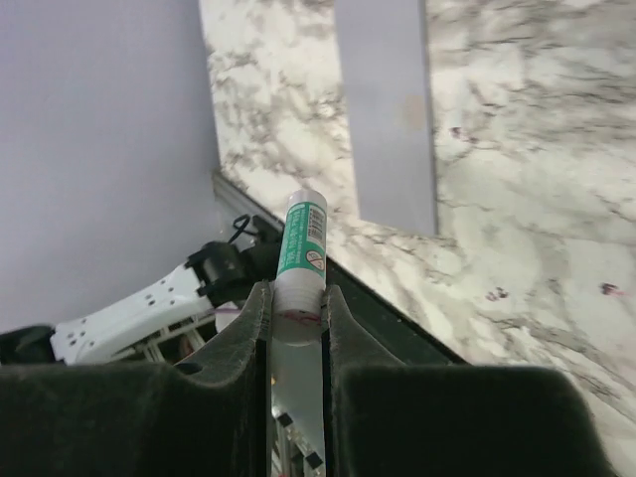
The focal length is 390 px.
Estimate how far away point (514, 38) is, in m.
0.250
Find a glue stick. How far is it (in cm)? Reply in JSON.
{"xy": [299, 285], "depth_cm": 14.0}
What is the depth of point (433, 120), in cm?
32.2
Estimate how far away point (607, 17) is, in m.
0.209
